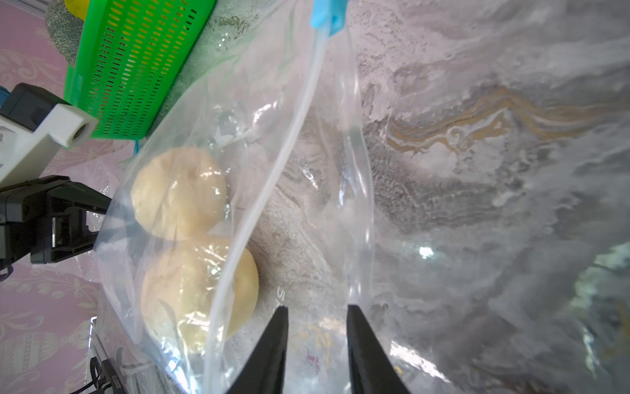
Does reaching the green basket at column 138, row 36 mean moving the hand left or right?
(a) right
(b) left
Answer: b
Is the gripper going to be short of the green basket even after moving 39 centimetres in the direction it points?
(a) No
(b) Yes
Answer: a
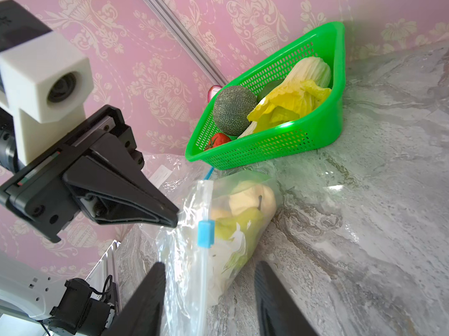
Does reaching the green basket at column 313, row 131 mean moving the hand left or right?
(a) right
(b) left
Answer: a
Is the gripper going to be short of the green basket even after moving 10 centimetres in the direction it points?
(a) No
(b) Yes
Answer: b
